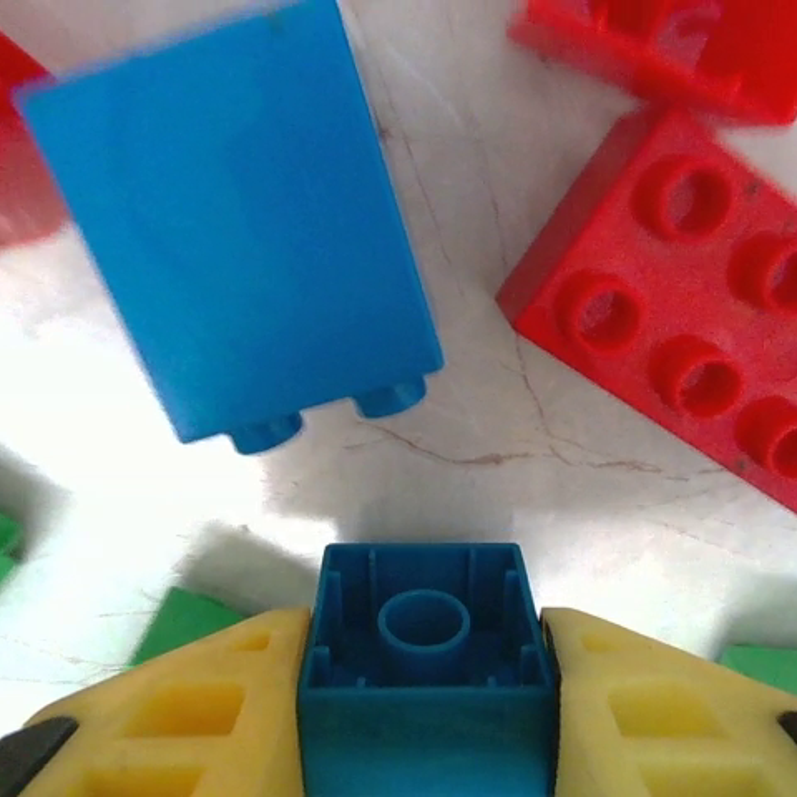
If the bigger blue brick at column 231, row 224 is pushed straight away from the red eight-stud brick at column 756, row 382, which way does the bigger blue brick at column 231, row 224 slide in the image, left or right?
left

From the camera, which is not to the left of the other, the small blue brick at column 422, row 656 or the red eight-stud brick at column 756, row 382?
the red eight-stud brick

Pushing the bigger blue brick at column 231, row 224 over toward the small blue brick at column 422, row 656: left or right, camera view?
right

